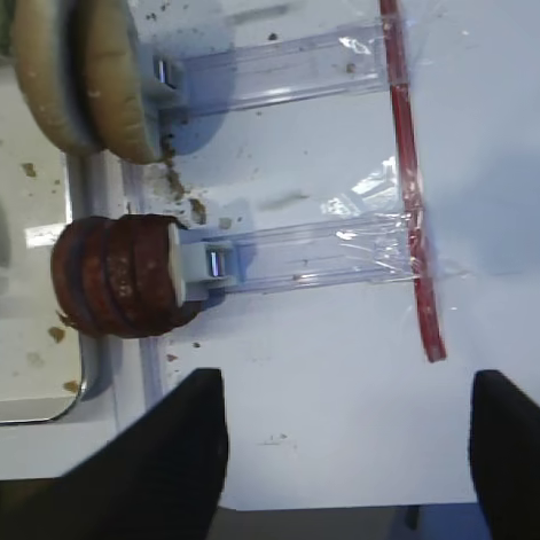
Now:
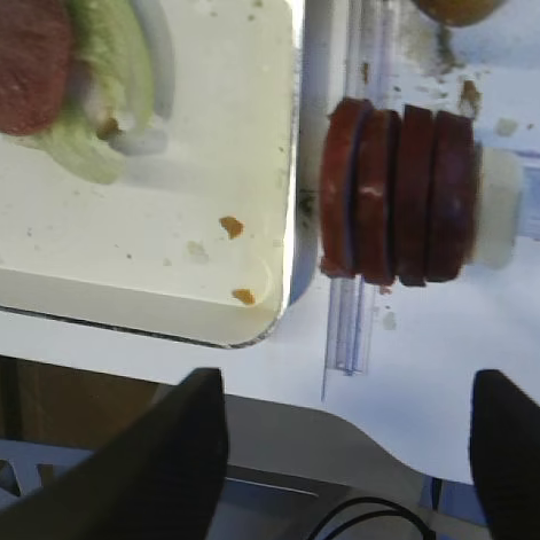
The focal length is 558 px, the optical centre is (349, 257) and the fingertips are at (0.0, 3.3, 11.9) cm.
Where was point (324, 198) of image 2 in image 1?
[58, 282]
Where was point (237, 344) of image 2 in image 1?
[56, 416]
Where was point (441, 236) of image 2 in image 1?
[146, 287]
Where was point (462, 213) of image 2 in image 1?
[157, 270]
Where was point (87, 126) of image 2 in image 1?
out of view
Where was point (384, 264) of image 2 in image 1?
[114, 314]
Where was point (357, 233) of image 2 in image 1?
[85, 295]
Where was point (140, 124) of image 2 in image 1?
out of view
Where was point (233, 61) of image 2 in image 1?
[45, 221]
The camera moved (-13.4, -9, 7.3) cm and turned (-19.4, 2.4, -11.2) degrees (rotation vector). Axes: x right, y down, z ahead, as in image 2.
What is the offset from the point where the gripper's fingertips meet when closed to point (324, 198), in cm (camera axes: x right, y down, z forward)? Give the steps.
Same point in image 1: (58, 282)
Lens distortion: small
With the camera's turn undone = (58, 282) rotated by (19.4, -2.4, 11.2) degrees = (28, 21)
Parallax in x = 28 - 324 = -296 px
Pixels from centre = 28 - 349 = -321 px
Depth = (focal length * move right - pixels from centre * move ahead) / parallax = (558 * (-13.4) - (-321) * 7.3) / (-296) = (-7477.2 - (-2343.3)) / (-296) = -5133.9 / (-296) = 17.3 cm
Right of the camera = (x - centre x) * depth / focal length = (324 - 349) * 17.3 / 558 = -0.8 cm
Down from the camera = (y - centre y) * depth / focal length = (198 - 257) * 17.3 / 558 = -1.8 cm
Offset = (right, down, depth) - fingertips = (-0.8, -1.8, 17.3) - (0.0, 3.3, 11.9) = (-0.8, -5.1, 5.4) cm
Between the fingers? no
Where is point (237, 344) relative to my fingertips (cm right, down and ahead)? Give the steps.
Same point in image 1: (56, 416)
Lens distortion: small
With the camera's turn undone = (56, 416) rotated by (19.4, -2.4, 11.2) degrees = (25, 164)
Parallax in x = 25 - 237 = -212 px
Pixels from centre = 25 - 349 = -324 px
Depth = (focal length * move right - pixels from centre * move ahead) / parallax = (558 * (-13.4) - (-324) * 7.3) / (-212) = (-7477.2 - (-2365.2)) / (-212) = -5112 / (-212) = 24.1 cm
Right of the camera = (x - centre x) * depth / focal length = (237 - 349) * 24.1 / 558 = -4.8 cm
Down from the camera = (y - centre y) * depth / focal length = (344 - 257) * 24.1 / 558 = 3.8 cm
Offset = (right, down, depth) - fingertips = (-4.8, 3.8, 24.1) - (0.0, 3.3, 11.9) = (-4.8, 0.5, 12.2) cm
Between the fingers? no
